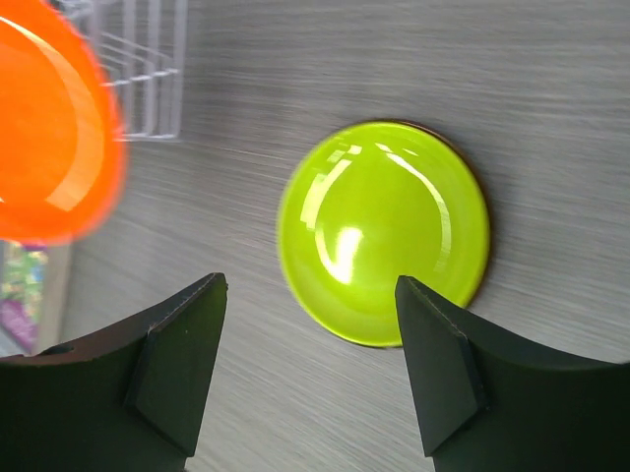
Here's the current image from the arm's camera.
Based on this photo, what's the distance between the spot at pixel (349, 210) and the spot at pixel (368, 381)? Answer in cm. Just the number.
12.8
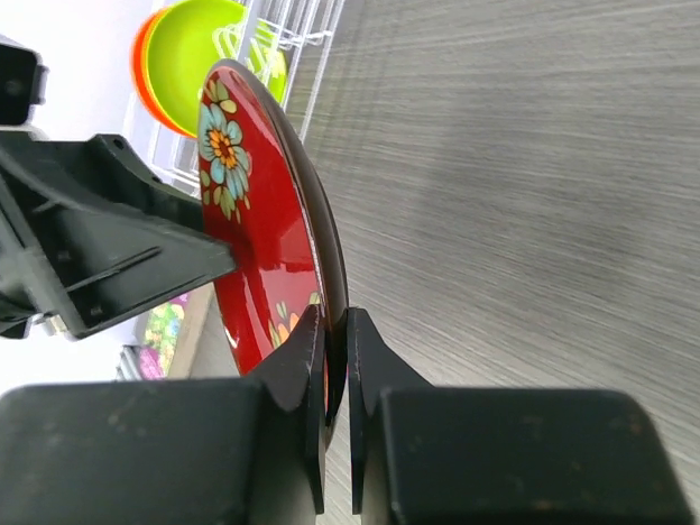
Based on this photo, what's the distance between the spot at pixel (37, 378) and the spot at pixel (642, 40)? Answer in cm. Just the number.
92.4
